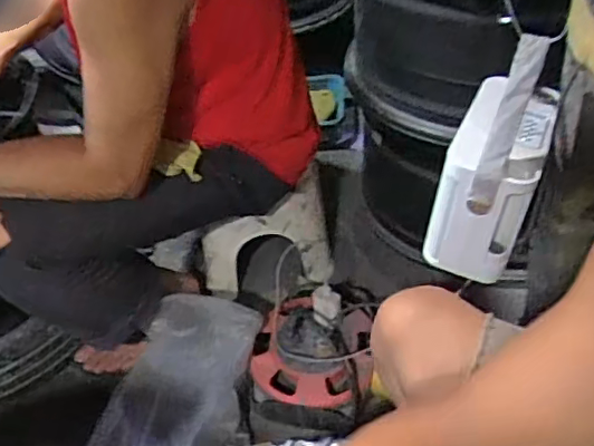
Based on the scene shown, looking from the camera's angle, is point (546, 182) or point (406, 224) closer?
point (546, 182)

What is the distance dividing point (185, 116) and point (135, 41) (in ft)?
0.514

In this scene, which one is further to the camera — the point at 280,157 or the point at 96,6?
the point at 280,157

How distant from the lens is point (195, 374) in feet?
3.115

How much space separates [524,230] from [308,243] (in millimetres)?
460

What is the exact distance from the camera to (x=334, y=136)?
1437mm

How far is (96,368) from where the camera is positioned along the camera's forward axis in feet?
3.498

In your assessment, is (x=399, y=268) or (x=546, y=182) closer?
(x=546, y=182)

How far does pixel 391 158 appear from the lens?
1091 millimetres

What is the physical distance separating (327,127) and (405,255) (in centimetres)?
39.6

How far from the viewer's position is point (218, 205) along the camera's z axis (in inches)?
35.53

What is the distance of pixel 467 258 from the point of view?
739 millimetres

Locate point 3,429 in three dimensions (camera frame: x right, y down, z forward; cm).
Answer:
(-46.7, 33.0, 101.3)

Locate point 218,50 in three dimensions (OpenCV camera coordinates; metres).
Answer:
(-0.100, -0.218, 0.803)

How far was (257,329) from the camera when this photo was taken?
95.5 centimetres

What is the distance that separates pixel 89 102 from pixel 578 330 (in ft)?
1.883

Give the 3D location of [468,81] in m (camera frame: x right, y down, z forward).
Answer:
(0.250, -0.206, 0.927)

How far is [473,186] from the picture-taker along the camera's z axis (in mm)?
666

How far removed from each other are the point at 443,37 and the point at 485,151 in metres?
0.310

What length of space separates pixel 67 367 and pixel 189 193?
415 millimetres

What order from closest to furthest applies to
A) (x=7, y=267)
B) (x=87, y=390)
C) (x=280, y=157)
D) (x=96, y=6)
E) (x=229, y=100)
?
(x=96, y=6) < (x=7, y=267) < (x=229, y=100) < (x=280, y=157) < (x=87, y=390)

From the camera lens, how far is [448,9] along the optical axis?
0.870m

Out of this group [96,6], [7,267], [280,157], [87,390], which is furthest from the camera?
[87,390]
